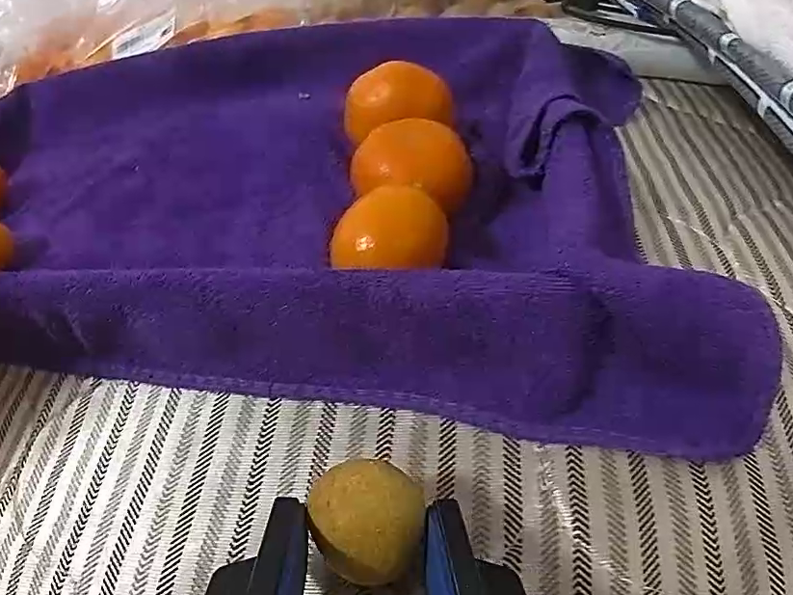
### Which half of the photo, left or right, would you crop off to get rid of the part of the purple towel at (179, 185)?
left

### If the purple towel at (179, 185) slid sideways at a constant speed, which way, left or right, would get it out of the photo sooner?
left

